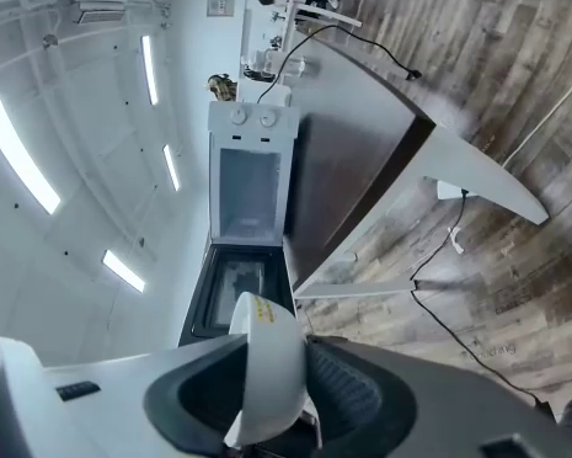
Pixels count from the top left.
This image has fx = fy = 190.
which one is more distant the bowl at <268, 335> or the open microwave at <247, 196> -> open microwave
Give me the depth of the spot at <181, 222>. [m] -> 4.51
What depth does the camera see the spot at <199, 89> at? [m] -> 3.34
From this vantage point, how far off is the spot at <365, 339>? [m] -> 1.24
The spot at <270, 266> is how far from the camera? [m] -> 0.53
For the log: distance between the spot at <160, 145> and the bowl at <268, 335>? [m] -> 5.08
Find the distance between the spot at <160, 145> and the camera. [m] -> 3.70
